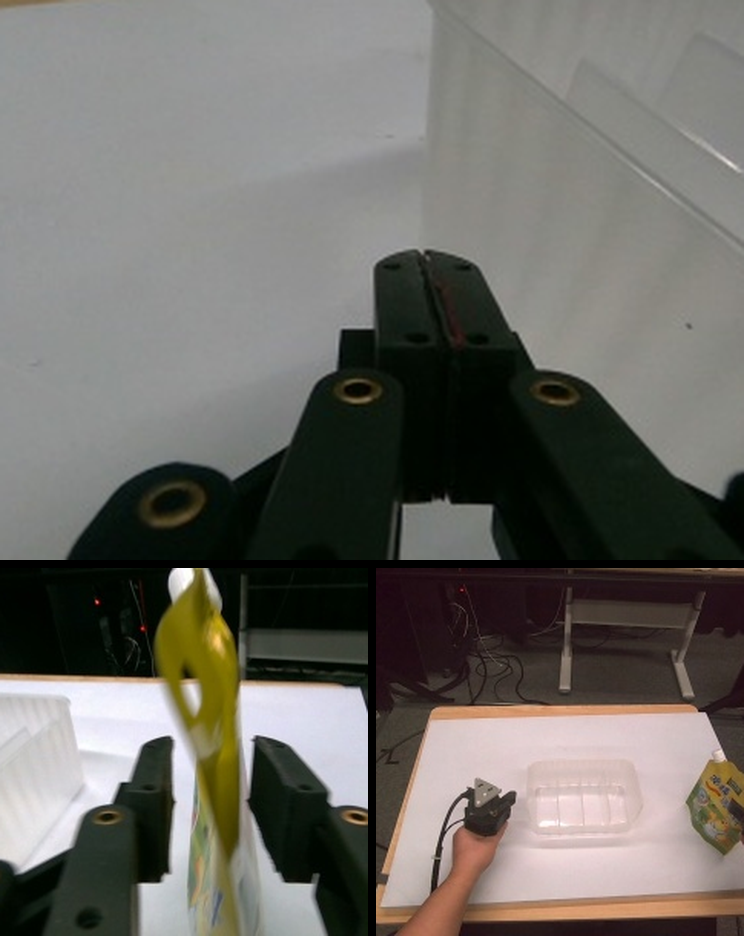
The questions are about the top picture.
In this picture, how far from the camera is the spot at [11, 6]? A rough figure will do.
About 29 centimeters.
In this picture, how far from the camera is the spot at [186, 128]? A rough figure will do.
About 23 centimeters.
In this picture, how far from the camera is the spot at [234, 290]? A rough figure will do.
About 18 centimeters.
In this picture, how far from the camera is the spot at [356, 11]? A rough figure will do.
About 32 centimeters.
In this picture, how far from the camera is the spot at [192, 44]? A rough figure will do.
About 28 centimeters.
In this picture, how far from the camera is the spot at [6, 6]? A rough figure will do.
About 29 centimeters.
